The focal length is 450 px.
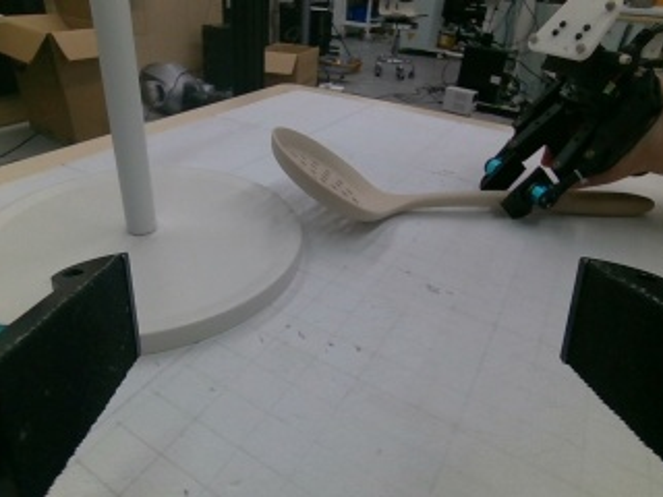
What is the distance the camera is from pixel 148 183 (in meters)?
0.275

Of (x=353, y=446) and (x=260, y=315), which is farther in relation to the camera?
(x=260, y=315)

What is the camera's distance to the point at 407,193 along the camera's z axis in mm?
399

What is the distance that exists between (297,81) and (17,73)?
1.393 meters

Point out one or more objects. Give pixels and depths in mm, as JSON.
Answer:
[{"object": "spoon", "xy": [336, 185], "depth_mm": 325}]

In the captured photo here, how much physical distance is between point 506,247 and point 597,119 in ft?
0.388

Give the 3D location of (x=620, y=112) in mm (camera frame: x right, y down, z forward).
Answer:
(206, -97, 331)

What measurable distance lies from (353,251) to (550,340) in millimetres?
129

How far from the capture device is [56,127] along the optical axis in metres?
2.026

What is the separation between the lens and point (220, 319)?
0.228 meters

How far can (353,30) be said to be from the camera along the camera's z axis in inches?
166.03

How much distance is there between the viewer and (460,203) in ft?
1.236

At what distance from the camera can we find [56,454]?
6.5 cm

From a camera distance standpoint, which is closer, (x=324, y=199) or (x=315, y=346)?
(x=315, y=346)

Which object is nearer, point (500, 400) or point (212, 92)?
point (500, 400)

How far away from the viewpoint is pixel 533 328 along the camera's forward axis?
0.259 m

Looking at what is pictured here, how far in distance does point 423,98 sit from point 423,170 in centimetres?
302.7

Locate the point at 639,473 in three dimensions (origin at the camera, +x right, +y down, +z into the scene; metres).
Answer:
(0.123, 0.090, 0.187)
